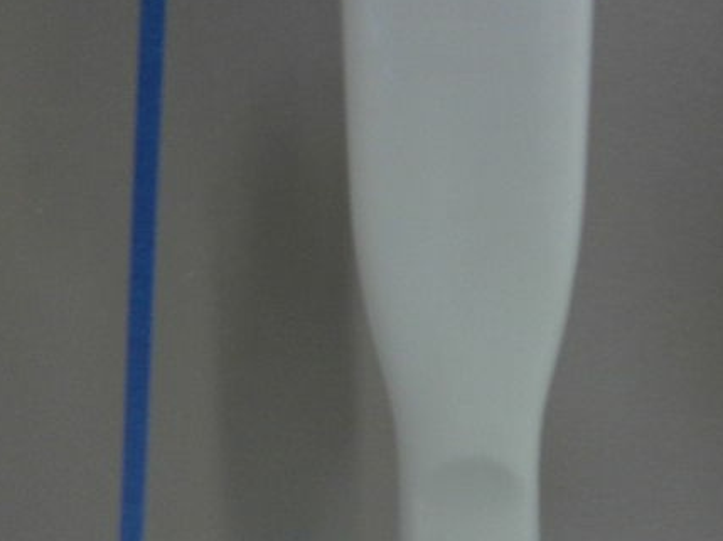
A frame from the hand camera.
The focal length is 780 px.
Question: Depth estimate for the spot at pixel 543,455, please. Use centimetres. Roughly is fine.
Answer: About 31 cm from the camera.

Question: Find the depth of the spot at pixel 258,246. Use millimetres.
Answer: That's 307 mm.

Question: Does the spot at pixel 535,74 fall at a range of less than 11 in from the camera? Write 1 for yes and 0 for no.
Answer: 1

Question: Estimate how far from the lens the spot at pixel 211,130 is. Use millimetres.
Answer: 305 mm, roughly.

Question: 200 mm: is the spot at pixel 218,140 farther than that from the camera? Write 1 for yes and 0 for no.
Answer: 1

